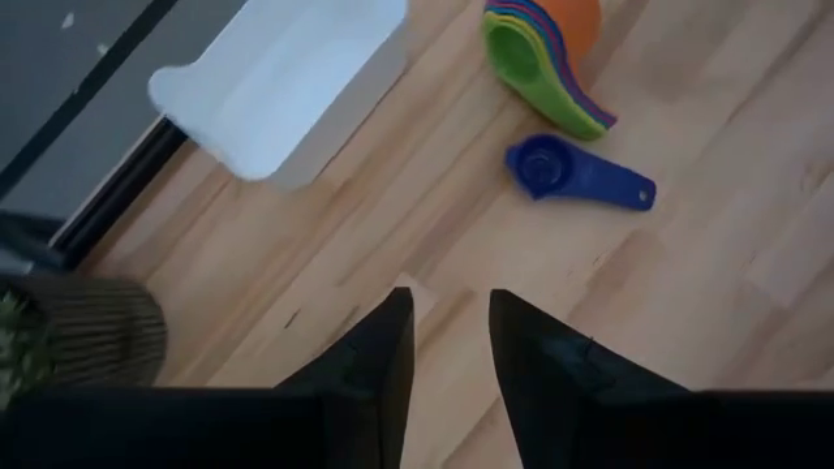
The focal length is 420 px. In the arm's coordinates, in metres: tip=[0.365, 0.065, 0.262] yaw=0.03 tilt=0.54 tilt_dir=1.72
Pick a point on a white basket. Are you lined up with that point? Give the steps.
White basket: pixel (270, 102)
Where the gripper would land: (455, 315)
Gap right in the image ~ -0.176 m
Gap up in the image ~ 0.206 m
Image right, in the arm's axes = (cos(yaw), sin(yaw)) = (cos(0.03), sin(0.03)) = (1.000, 0.030)
Image up, in the arm's axes = (-sin(yaw), cos(yaw)) = (-0.030, 1.000)
Move = gap right * image right + gap up * image up = -0.176 * (1.000, 0.030) + 0.206 * (-0.030, 1.000) = (-0.182, 0.201) m
Goal = tip + move = (0.365, 0.065) + (-0.182, 0.201) = (0.183, 0.266) m
Length of the move = sqrt((-0.182)**2 + 0.201**2) = 0.271 m
Lined up (within 0.02 m)? 0.271 >= 0.02, so no
